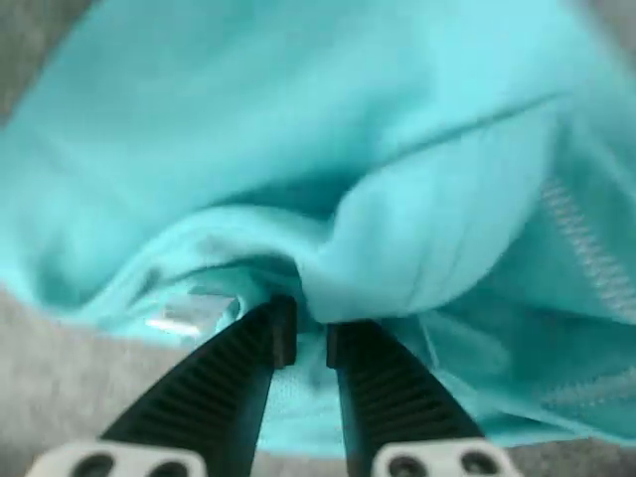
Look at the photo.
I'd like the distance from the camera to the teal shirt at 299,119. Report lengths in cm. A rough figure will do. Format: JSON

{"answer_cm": 11}

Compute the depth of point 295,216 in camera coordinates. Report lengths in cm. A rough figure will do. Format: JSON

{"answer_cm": 12}

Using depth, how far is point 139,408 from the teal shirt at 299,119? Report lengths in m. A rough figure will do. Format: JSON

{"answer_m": 0.07}

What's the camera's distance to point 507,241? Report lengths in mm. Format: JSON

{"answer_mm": 121}

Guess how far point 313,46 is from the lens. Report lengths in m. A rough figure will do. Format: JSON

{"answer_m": 0.10}

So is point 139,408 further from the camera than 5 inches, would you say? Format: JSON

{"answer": false}

